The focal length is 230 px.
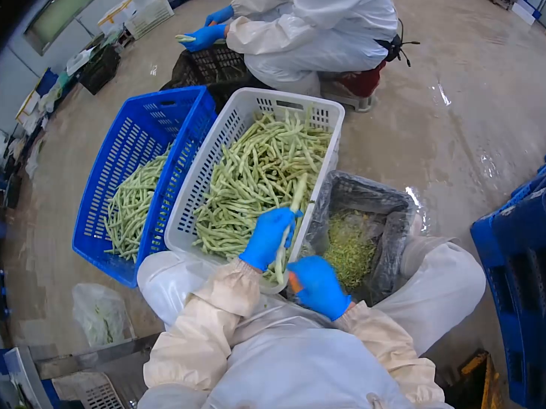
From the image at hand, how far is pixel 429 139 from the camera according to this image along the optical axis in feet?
2.53

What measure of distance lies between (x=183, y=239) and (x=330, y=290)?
0.48 m

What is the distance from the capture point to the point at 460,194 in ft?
2.23

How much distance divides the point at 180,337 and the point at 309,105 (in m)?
0.67

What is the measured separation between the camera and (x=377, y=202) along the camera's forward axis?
663 millimetres

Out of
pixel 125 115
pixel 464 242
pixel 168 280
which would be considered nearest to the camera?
pixel 168 280

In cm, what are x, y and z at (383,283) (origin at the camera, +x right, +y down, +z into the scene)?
(30.0, 21.6, 54.8)

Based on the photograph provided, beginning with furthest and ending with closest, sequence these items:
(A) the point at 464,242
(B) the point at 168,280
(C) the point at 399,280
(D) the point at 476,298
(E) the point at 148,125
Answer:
(E) the point at 148,125 > (A) the point at 464,242 > (C) the point at 399,280 > (B) the point at 168,280 > (D) the point at 476,298

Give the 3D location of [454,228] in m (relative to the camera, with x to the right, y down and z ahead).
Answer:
(0.689, 0.077, 0.675)

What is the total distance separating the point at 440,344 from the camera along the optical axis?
582 mm

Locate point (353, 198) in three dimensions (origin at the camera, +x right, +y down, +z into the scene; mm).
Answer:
(262, -22, 721)

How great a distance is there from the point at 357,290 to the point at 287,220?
465mm

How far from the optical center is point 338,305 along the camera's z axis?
14.18 inches

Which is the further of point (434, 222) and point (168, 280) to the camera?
point (434, 222)

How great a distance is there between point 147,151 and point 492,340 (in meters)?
1.71

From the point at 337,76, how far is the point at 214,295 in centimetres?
82.6

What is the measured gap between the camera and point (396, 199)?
618 millimetres

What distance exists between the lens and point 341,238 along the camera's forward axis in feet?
2.46

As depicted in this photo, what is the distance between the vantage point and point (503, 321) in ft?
1.49

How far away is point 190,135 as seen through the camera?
2.257 ft

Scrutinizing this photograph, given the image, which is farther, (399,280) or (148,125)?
(148,125)

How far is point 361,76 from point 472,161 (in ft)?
1.92
